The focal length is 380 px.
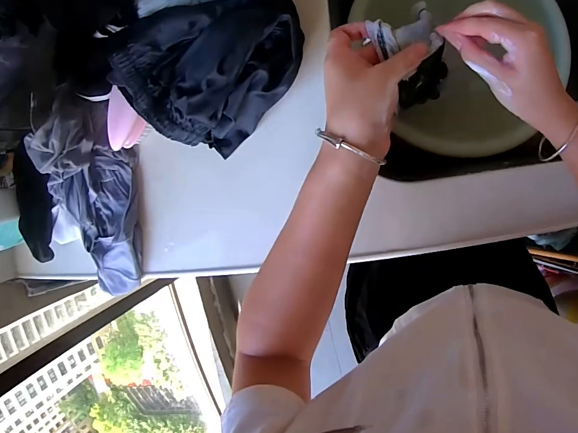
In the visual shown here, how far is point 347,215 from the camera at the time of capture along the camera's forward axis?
0.958 feet

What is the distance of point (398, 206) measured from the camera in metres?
0.39

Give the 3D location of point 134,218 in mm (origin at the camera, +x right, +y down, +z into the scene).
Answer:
(-206, 7, 473)

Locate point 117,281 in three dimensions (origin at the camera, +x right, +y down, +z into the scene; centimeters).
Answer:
(-24.6, 9.2, 49.0)

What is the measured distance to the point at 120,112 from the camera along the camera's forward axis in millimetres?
410

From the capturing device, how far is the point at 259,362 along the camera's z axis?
32.3cm

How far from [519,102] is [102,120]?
1.547 feet

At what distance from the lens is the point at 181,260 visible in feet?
1.56

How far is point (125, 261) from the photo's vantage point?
0.47 metres

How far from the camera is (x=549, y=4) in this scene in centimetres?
37.2

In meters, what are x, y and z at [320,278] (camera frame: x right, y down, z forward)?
(0.024, 0.050, 0.307)

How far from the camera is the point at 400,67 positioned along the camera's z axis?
0.875ft

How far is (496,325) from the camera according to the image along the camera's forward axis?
0.26 metres
